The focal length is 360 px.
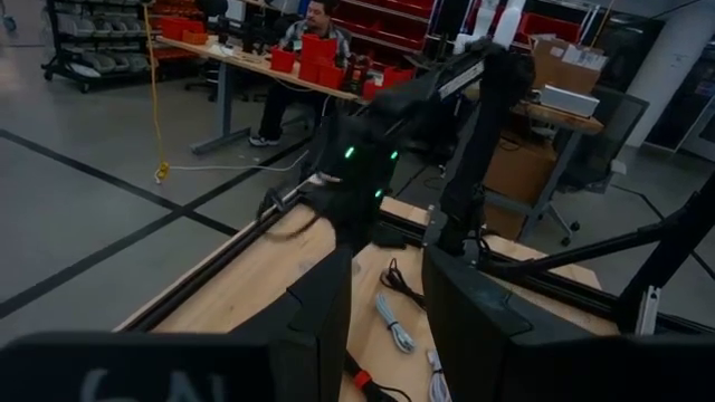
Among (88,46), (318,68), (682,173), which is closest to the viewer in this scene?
(318,68)

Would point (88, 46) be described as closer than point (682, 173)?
Yes

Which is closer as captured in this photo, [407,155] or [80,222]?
[80,222]

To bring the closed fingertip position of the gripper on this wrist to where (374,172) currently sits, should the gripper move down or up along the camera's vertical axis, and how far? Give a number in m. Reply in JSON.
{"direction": "up", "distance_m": 0.062}

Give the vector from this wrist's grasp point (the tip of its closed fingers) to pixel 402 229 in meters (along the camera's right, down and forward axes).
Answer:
(0.088, 0.039, 0.727)

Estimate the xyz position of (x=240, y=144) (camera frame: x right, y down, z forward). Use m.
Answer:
(-1.064, -0.534, 3.219)

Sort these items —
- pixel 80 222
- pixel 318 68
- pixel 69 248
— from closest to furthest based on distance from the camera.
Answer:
pixel 69 248, pixel 80 222, pixel 318 68

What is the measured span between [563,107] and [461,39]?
2.299ft

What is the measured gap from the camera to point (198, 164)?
2724 millimetres

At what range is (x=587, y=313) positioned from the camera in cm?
73.6

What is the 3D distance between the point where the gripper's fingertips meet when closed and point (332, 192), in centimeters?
36.4

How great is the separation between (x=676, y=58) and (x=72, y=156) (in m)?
6.412

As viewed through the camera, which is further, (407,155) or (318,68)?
(407,155)

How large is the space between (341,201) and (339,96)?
1.910m

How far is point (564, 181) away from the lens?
2.600 m

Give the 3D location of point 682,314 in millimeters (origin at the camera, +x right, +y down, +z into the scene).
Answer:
(2223, 759, 2472)

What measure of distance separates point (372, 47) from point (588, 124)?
2.683 m

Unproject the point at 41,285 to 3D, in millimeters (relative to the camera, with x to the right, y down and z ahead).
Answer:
(-1352, 344, 1520)

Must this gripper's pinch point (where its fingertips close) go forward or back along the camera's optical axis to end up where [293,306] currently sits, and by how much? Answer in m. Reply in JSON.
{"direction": "back", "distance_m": 0.041}

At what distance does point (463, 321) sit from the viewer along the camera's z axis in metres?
0.077

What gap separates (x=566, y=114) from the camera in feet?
6.591

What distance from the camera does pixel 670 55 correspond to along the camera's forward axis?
4.463 m

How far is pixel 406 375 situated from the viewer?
20.40 inches

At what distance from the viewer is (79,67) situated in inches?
136.59

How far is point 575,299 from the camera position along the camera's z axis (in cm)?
74.6

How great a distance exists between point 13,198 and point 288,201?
205.5cm

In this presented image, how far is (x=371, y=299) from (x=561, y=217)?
313.9 centimetres
